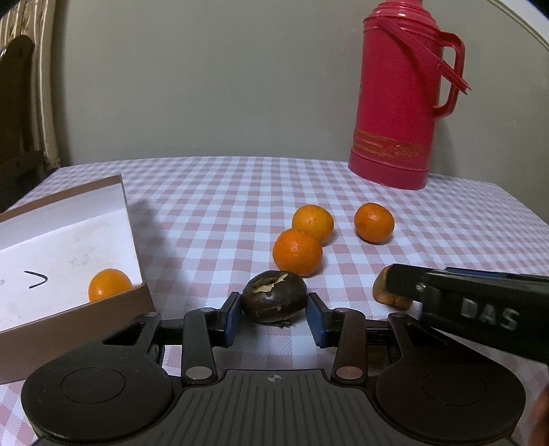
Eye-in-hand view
1. how far is it the brown box at <137, 302> to point <434, 54>
roughly 41.3 cm
2. How far is point <293, 117> to the tall red thermos at <394, 103>?
About 20.8 cm.
3. is the brown box at <137, 302> nearer to camera compared to point <434, 54>
Yep
4. From point <403, 42>, how far is point <135, 98>?
About 52.3 cm, straight-line.
5. which of point <301, 18> and point <403, 42> does the camera see from farther away
I think point <301, 18>.
